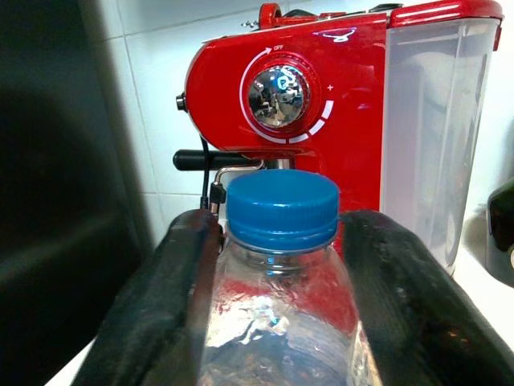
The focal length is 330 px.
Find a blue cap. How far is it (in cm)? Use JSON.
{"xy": [281, 211], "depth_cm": 7.8}
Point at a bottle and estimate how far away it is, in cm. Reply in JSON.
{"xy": [284, 327], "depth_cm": 9.5}
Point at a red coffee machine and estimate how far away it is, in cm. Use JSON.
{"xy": [365, 98], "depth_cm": 20.6}
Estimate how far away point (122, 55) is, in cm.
51.2
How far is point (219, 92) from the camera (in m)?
0.23
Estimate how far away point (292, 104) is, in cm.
21.4
